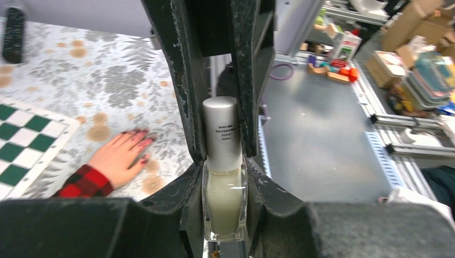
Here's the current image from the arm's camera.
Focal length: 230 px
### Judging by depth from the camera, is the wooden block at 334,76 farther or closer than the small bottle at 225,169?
Farther.

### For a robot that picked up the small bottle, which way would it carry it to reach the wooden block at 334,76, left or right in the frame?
Right.

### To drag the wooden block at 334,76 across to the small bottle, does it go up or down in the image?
Down.

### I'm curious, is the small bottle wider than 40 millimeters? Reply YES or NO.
NO.

